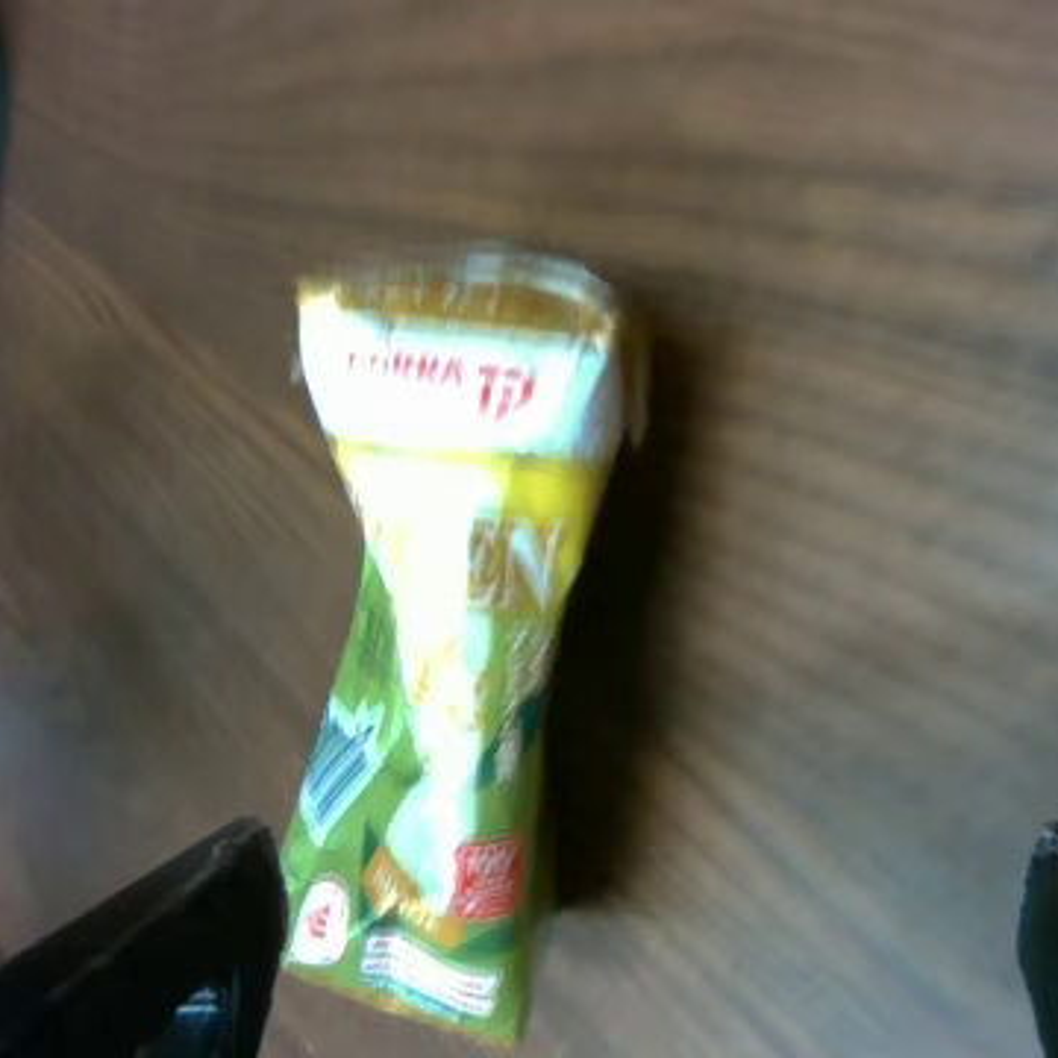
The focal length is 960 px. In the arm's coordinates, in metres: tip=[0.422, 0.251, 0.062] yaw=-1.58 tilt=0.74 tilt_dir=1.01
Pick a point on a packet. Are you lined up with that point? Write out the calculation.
Packet: at (468, 365)
Going straight down, the gripper lands at: (923, 721)
Offset right in the image ≈ -0.048 m
Offset up in the image ≈ 0.055 m
Image right, in the arm's axes = (cos(yaw), sin(yaw)) = (cos(-1.58), sin(-1.58)) = (-0.009, -1.000)
Image up, in the arm's axes = (-sin(yaw), cos(yaw)) = (1.000, -0.009)
Move = offset right * image right + offset up * image up = -0.048 * (-0.009, -1.000) + 0.055 * (1.000, -0.009) = (0.055, 0.048) m
Goal = tip + move = (0.422, 0.251) + (0.055, 0.048) = (0.477, 0.299) m
Distance to move = sqrt(0.055^2 + 0.048^2) = 0.073 m
Lined up (within 0.02 m)? 0.073 >= 0.02, so no
